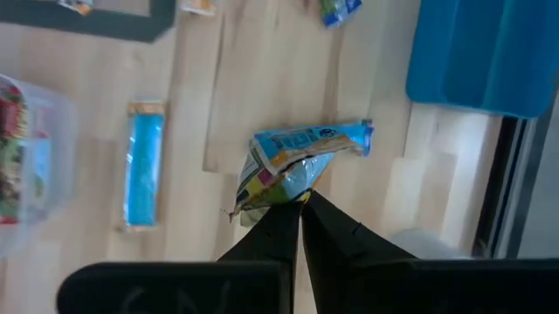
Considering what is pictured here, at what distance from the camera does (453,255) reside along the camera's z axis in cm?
29.8

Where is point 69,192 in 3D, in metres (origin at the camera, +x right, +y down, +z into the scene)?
(-0.213, 0.037, 0.287)

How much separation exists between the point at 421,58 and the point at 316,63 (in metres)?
0.114

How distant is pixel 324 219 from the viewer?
0.257 feet

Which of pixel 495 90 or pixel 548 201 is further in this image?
pixel 548 201

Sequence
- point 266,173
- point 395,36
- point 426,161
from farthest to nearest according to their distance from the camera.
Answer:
point 426,161, point 395,36, point 266,173

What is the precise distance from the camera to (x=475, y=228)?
37.2 centimetres

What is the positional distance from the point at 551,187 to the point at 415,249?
0.220 metres

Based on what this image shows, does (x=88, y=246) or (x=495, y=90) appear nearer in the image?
(x=88, y=246)

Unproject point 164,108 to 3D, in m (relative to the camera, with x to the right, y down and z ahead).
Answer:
(-0.117, -0.049, 0.292)

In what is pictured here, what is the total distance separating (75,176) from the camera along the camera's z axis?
28.6 cm

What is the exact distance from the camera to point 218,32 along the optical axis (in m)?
0.292

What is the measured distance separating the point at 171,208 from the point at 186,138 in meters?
0.078

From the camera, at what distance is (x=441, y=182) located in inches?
14.00

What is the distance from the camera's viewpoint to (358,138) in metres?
0.311

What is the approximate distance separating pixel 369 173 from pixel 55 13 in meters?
0.363

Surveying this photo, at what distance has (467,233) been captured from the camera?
37.1cm
